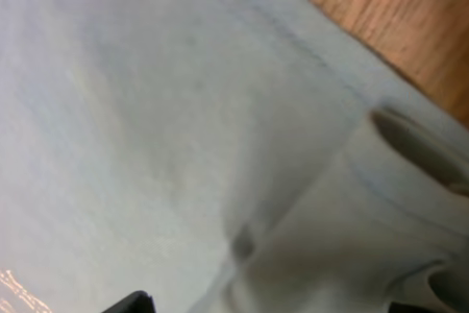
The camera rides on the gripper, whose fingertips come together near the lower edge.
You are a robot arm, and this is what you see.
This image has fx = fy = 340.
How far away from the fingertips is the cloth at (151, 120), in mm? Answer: 76 mm.
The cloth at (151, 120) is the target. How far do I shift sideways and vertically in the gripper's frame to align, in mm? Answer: Left by 42 mm, then up by 43 mm.
